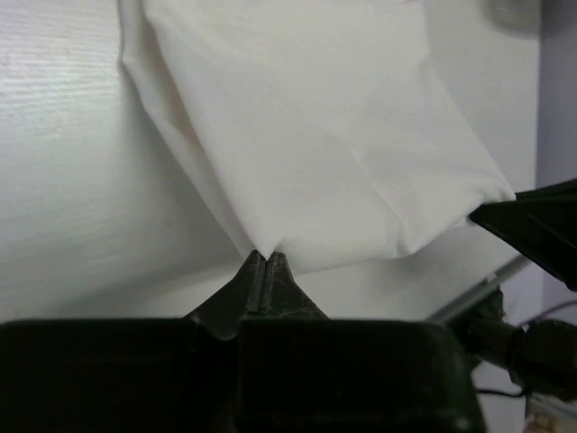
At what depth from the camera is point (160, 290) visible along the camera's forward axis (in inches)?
9.71

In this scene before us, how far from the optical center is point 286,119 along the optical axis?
0.25 m

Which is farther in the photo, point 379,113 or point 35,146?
point 379,113

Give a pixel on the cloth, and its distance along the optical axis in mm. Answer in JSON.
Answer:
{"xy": [315, 135], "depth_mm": 261}

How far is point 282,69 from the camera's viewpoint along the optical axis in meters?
0.26

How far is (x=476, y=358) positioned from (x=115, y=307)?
504 millimetres

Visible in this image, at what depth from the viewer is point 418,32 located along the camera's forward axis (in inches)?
14.70

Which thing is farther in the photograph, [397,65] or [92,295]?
[397,65]

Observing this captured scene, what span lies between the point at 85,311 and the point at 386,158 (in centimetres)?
23.6

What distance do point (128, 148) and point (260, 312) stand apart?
18.0 centimetres

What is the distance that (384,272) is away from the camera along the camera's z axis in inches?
15.64

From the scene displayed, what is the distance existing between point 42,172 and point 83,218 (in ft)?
0.11

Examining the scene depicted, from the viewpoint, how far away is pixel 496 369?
0.60 m

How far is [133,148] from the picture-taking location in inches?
8.86

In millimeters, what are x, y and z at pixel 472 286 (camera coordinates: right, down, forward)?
(291, 101, 535)

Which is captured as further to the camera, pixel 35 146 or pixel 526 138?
pixel 526 138

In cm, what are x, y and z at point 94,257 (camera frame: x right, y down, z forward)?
(-11.6, 2.3, 21.8)

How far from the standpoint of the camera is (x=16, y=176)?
0.626 ft
